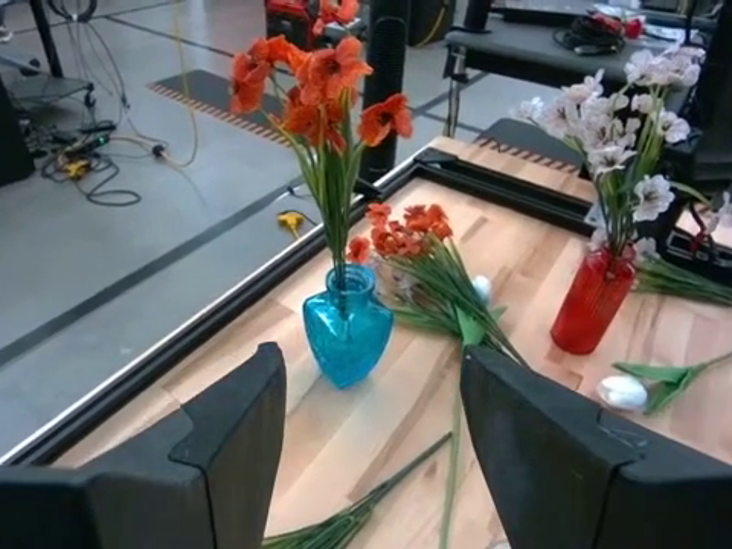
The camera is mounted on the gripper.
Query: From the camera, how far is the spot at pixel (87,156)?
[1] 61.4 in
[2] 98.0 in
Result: [2]
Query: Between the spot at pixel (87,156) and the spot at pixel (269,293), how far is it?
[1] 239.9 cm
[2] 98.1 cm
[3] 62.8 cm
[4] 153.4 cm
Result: [1]
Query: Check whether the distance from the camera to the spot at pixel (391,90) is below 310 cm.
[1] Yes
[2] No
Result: [1]
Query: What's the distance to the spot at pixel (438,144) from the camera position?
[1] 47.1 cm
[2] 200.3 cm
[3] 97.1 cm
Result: [3]
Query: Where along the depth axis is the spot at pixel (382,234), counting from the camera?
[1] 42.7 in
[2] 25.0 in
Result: [2]
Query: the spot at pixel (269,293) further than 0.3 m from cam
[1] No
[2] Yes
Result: [2]
